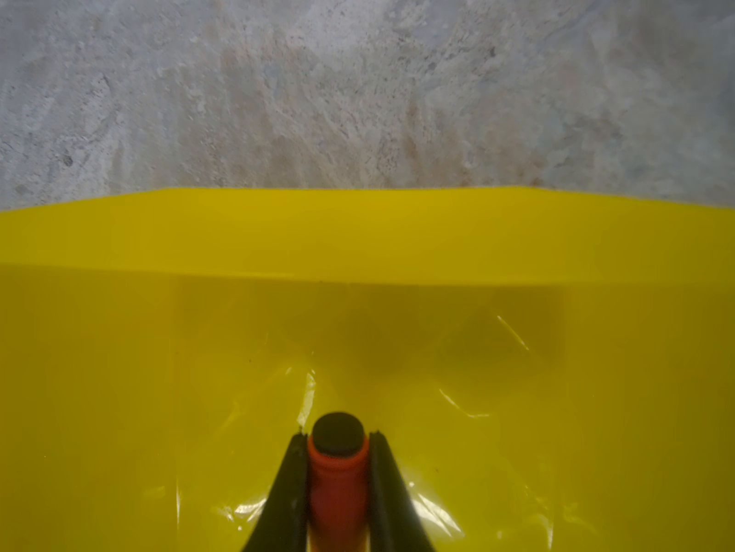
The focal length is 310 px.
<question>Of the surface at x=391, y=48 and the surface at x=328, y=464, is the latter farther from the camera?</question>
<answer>nope</answer>
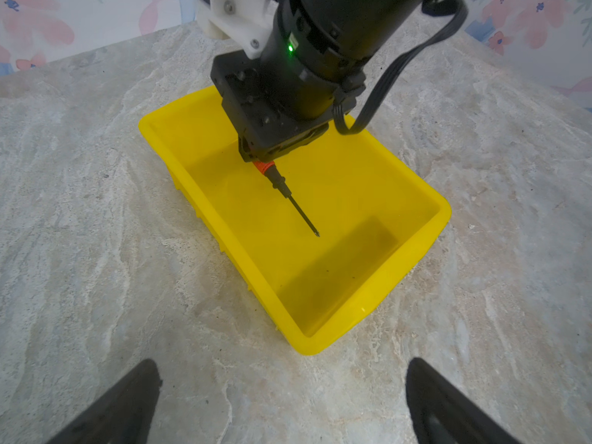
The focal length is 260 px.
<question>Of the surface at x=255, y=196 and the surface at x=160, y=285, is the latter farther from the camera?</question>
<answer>nope</answer>
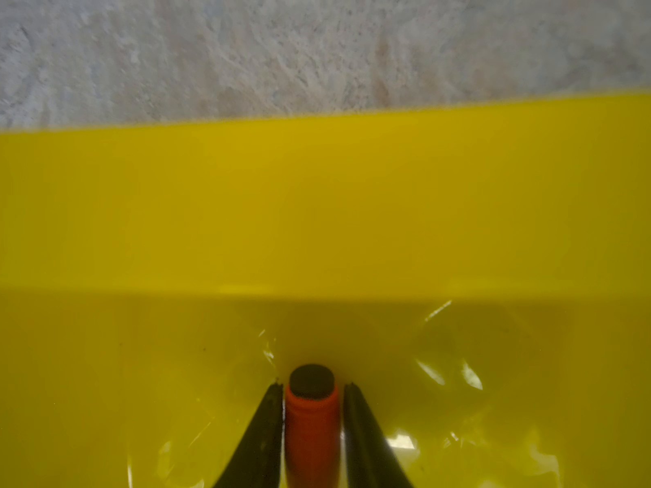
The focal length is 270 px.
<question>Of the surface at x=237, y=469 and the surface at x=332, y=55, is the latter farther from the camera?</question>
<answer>yep</answer>
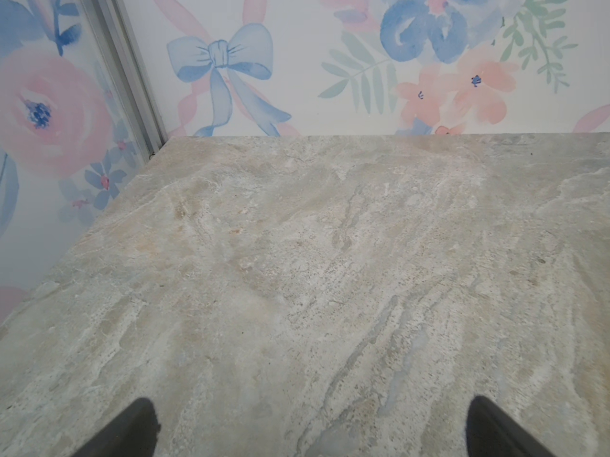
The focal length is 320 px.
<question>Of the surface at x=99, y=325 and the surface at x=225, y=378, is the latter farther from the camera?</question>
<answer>nope</answer>
